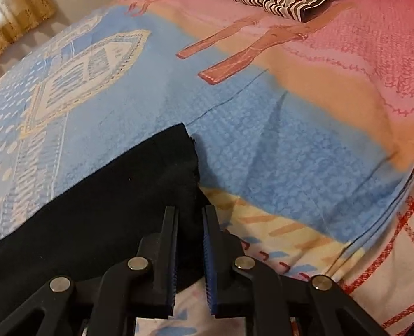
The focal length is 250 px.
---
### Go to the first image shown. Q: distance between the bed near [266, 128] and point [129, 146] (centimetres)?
13.4 cm.

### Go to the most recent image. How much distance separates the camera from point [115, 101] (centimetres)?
33.3 cm.

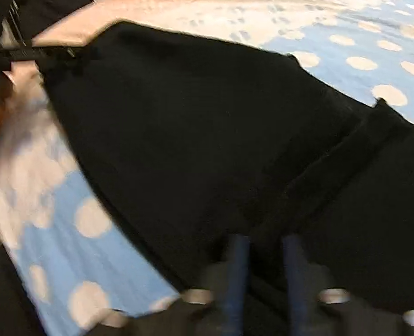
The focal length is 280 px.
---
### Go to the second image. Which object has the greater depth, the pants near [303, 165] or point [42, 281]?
Point [42, 281].

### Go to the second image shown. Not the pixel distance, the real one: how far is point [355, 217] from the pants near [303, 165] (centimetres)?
3.7 cm.

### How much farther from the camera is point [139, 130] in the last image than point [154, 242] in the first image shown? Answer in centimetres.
9.6 cm.

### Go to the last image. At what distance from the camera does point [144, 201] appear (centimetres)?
15.9 cm.

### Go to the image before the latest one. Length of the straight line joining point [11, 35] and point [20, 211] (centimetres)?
216.4 cm.

